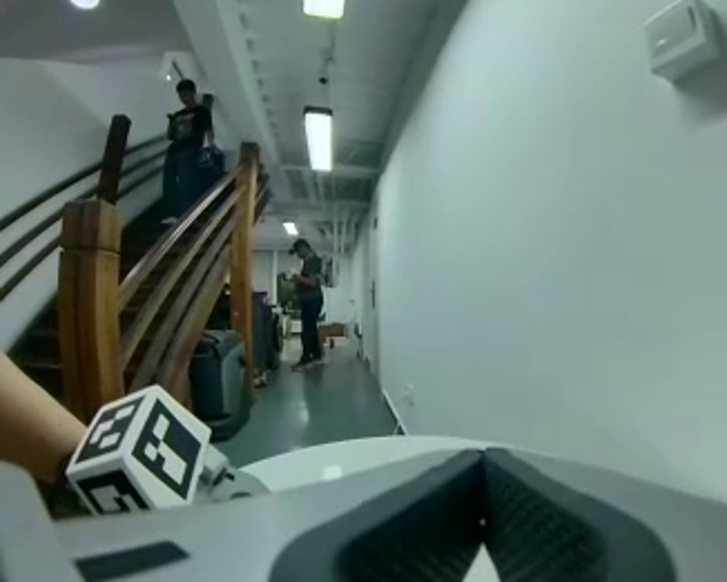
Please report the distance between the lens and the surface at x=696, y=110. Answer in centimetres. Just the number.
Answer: 23.7
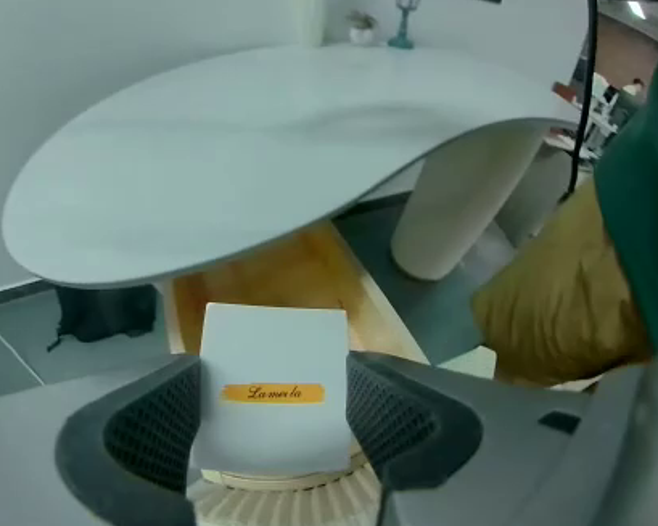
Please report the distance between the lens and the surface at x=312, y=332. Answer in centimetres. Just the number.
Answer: 10.1
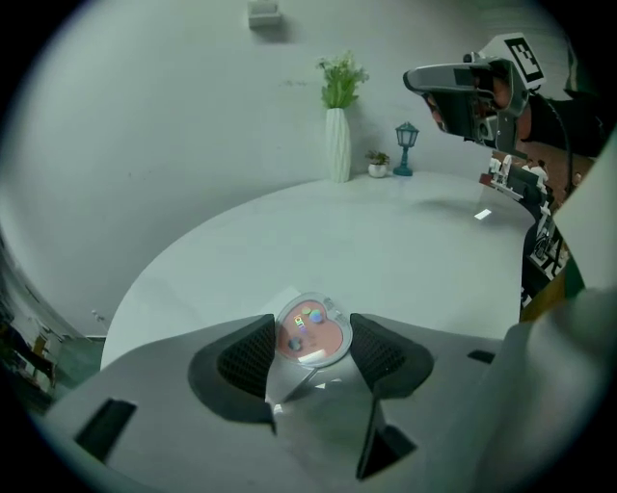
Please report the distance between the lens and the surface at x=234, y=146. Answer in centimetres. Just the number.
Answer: 34.6
